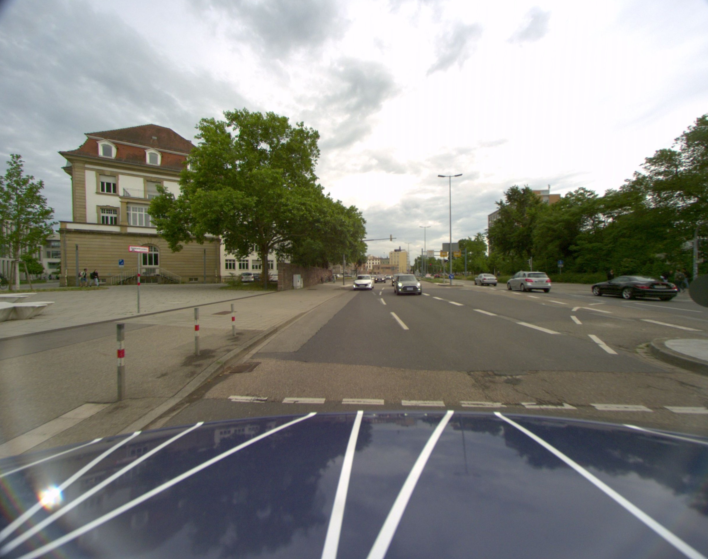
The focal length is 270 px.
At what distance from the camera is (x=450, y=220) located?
1151 inches

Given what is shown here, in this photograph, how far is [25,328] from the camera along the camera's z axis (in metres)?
7.52

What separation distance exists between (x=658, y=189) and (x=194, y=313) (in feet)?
128

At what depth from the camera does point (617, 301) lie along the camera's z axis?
13.6m

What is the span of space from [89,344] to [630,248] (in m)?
45.5

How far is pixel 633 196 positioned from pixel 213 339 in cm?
4034

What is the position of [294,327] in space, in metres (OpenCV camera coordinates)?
(-1.92, 1.55, 8.70)

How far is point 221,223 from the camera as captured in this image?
19.5 meters

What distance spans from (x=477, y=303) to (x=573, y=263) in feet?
102

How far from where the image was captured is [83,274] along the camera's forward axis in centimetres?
2408

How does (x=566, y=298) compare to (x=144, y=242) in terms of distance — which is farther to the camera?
(x=144, y=242)

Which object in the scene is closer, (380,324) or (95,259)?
(380,324)

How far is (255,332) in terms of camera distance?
738cm

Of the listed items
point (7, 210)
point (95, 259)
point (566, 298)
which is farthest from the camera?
point (95, 259)

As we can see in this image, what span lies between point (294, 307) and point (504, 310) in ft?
31.3

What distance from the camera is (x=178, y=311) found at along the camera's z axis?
11.0 m

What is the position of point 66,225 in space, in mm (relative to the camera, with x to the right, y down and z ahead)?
(-30305, -5726, 29008)

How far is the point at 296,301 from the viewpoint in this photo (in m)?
15.9

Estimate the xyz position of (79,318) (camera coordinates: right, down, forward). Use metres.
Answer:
(-9.13, 1.29, 9.15)

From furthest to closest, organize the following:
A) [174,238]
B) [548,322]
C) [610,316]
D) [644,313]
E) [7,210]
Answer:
[174,238]
[7,210]
[644,313]
[610,316]
[548,322]

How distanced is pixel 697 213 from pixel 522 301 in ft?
82.9

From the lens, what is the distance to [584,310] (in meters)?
10.3

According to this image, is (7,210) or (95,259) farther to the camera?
(95,259)
